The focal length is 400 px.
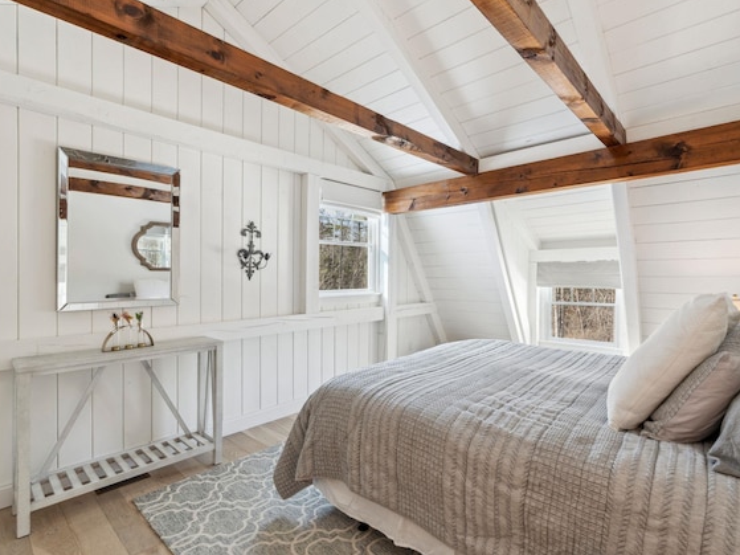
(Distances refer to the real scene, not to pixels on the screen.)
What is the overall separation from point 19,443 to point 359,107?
234 cm

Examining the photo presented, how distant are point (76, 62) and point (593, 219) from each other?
3.80m

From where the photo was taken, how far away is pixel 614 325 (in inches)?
146

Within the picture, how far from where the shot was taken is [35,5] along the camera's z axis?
1.36 metres

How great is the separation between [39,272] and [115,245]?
1.24 ft

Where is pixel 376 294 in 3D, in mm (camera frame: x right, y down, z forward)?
(73, 176, 4062)

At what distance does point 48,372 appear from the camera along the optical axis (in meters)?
1.92

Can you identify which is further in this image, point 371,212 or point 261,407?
point 371,212

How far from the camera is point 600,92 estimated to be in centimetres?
229

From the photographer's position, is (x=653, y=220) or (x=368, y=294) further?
(x=368, y=294)

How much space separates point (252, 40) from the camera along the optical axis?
9.76ft

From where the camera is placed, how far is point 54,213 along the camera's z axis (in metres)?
2.18

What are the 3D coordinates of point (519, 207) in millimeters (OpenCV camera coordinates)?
(1378, -643, 3633)

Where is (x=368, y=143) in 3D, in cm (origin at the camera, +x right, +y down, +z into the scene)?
(-1, -121, 363)

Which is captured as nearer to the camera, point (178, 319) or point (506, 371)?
point (506, 371)

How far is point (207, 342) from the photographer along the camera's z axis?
246cm

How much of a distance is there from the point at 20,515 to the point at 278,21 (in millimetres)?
3115

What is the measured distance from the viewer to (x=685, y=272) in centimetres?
288

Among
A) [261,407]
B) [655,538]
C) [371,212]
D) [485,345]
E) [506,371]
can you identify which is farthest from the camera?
[371,212]

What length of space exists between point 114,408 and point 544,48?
291cm

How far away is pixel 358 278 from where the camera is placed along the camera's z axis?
157 inches

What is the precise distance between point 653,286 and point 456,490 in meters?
2.70

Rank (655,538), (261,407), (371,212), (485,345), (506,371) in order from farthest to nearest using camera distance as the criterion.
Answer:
1. (371,212)
2. (261,407)
3. (485,345)
4. (506,371)
5. (655,538)
